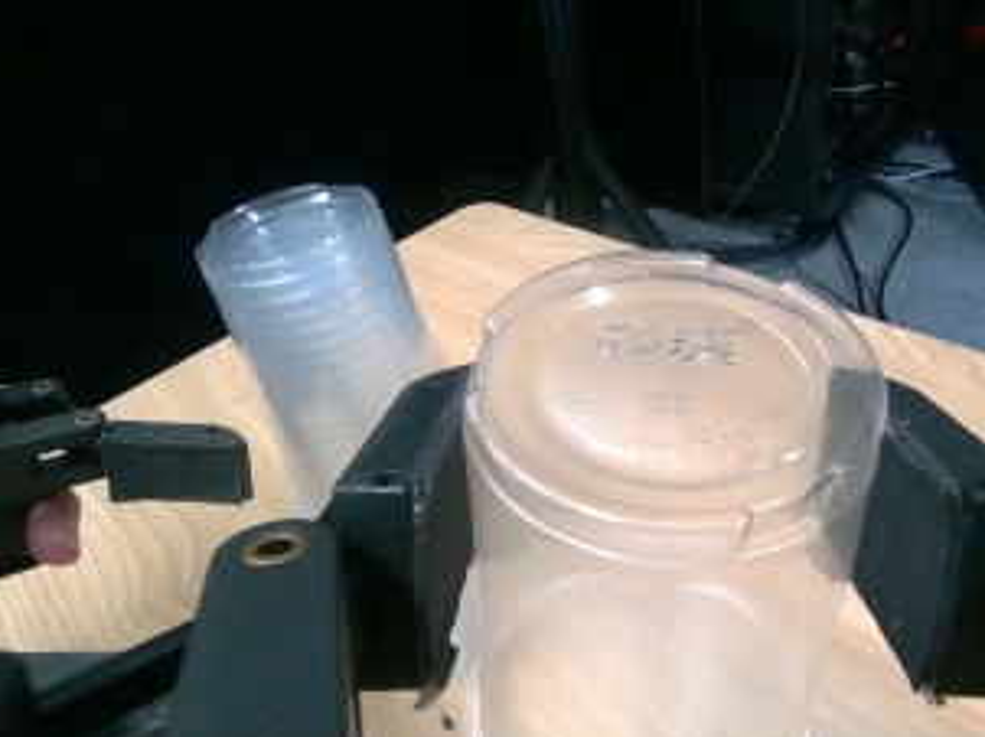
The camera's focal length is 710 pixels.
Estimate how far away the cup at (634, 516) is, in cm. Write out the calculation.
Actual span ≈ 4.5 cm
Endpoints: (474, 516), (862, 516)
Apparent span = 862 − 474 = 388 px
Depth = focal length × actual span ÷ apparent span = 710 × 4.5 ÷ 388 = 8.2 cm
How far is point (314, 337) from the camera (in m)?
0.19
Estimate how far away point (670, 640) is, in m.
0.08
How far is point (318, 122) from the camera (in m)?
1.22
